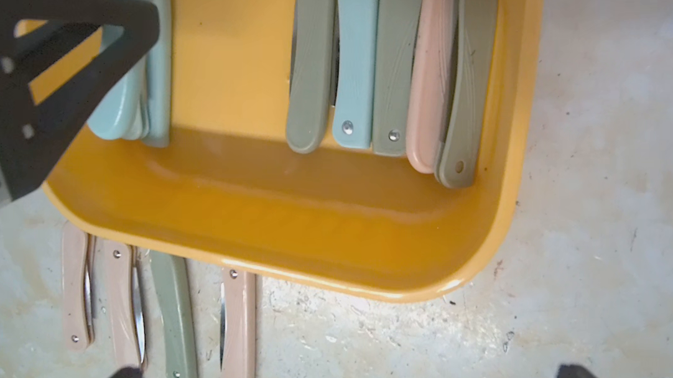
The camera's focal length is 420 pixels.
Where's the shallow yellow plastic storage box at x=334, y=219 relative to the claw, left or right? Reply in plain English.
Pretty sure it's left.
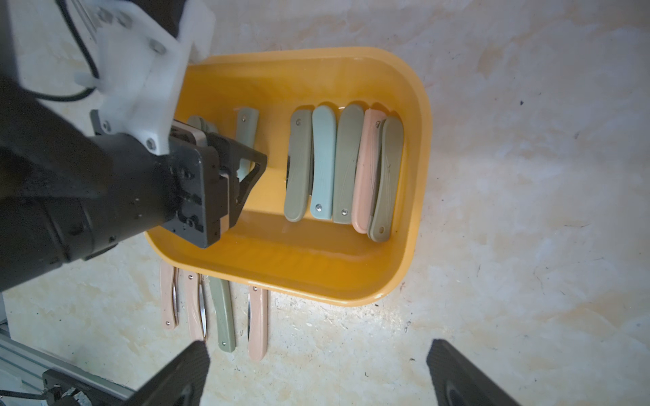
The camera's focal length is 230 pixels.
Where's the shallow yellow plastic storage box at x=310, y=258 relative to the claw, left or right? Reply in plain English.
Pretty sure it's left.
